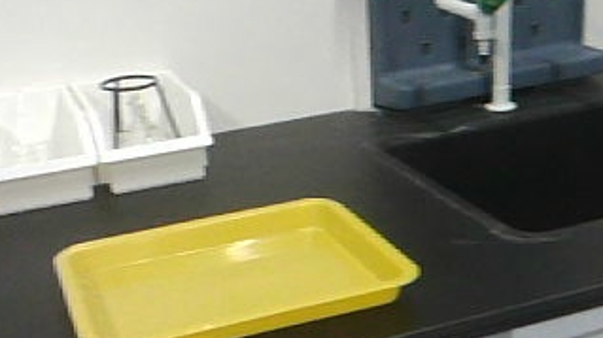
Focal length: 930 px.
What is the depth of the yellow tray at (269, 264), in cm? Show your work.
Actual span ≈ 33.6 cm
Edges: (68, 312), (382, 238)
Span in pixels = sqrt((382 - 68)^2 + (312 - 238)^2) = 323 px
Depth = focal length * actual span / span in pixels = 930 * 33.6 / 323 = 96.7 cm
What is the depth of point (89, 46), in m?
1.41
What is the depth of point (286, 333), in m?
0.89
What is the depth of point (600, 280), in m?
0.94
